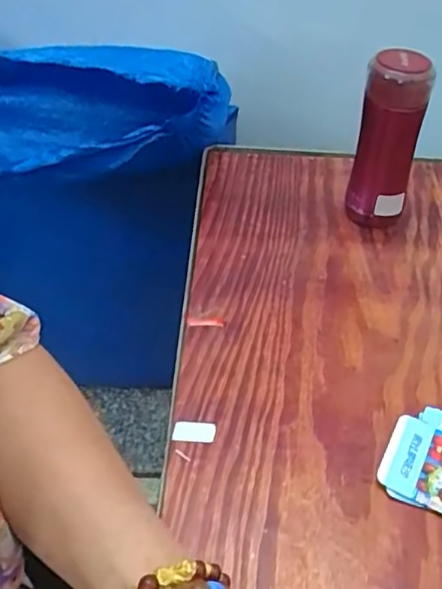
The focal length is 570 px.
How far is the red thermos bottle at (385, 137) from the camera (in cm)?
62.8
